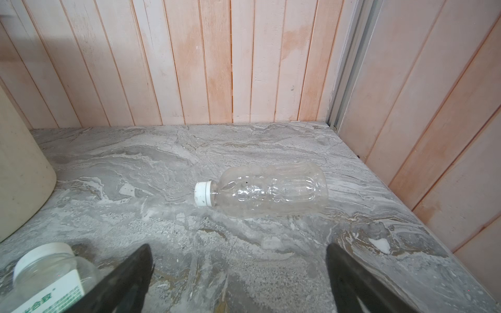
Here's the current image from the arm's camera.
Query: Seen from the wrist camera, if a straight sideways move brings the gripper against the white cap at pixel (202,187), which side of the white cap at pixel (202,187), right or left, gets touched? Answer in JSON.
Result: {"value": "right"}
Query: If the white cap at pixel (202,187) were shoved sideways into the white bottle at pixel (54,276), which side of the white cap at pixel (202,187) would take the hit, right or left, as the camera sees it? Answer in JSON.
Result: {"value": "left"}
